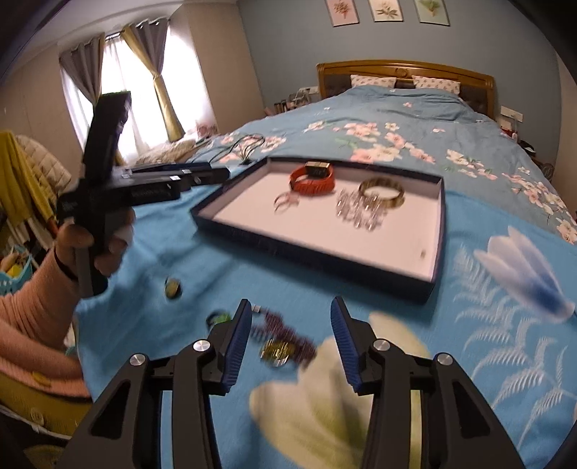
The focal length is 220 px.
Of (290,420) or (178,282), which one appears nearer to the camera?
(290,420)

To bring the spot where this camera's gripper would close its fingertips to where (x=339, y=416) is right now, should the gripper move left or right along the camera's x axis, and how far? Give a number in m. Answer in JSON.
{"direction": "right", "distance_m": 0.030}

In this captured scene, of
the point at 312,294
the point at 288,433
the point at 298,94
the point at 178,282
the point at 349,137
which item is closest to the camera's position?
the point at 288,433

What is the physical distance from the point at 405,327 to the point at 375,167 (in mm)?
228

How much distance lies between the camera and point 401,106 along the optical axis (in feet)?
3.641

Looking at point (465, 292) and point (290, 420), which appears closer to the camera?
point (290, 420)

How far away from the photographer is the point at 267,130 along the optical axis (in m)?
1.088

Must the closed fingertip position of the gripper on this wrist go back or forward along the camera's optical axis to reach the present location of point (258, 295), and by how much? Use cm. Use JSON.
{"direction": "forward", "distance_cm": 6.7}

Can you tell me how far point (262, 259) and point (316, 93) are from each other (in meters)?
2.583

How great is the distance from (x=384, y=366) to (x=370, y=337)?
0.064ft

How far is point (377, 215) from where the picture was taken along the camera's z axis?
0.244m

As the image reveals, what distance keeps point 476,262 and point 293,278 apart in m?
0.188

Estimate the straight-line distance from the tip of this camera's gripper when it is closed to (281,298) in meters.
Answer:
0.062

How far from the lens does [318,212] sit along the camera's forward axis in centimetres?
27.0

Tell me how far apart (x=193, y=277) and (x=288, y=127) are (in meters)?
1.042

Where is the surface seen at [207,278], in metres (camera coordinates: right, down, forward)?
(-0.088, 0.031, 0.224)

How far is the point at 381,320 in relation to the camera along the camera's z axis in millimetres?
154

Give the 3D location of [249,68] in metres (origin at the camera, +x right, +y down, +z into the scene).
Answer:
(-0.523, -2.356, 2.134)

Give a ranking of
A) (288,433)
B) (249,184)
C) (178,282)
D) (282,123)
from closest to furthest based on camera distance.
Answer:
(288,433) < (178,282) < (249,184) < (282,123)

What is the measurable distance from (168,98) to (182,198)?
2436 mm

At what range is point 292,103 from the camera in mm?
2195

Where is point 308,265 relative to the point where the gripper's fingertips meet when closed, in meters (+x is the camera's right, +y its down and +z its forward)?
(0.016, -0.022, 0.073)

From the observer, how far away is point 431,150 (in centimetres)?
59.0

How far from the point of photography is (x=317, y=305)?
177 mm

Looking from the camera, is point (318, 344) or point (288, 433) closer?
point (288, 433)

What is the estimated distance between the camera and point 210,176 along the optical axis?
0.638 ft

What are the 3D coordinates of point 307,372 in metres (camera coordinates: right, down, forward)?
(0.012, 0.085, 0.137)
